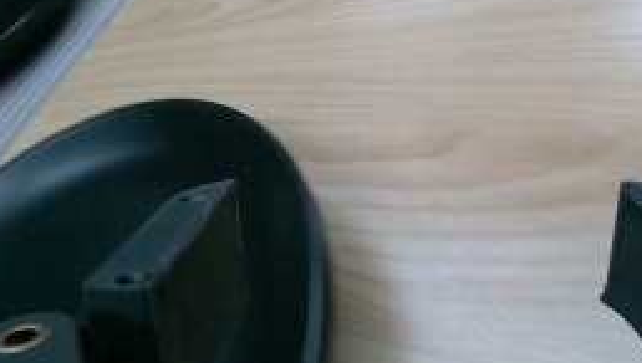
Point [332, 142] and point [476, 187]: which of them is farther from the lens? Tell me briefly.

Of point [332, 142] and point [476, 187], the one with the larger depth is point [332, 142].

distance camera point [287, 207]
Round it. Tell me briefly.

Point [287, 207] sits 17 centimetres from the camera.

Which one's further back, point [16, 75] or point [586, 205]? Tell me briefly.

Measured from the camera, the farther of point [16, 75] and point [586, 205] is point [16, 75].

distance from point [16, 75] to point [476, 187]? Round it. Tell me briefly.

The actual distance between point [16, 75] and point [476, 187] is close to 36 centimetres.

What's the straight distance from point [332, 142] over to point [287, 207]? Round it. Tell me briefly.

The estimated distance from point [287, 207] to point [332, 142] is 6 centimetres.

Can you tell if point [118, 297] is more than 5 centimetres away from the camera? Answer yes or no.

yes

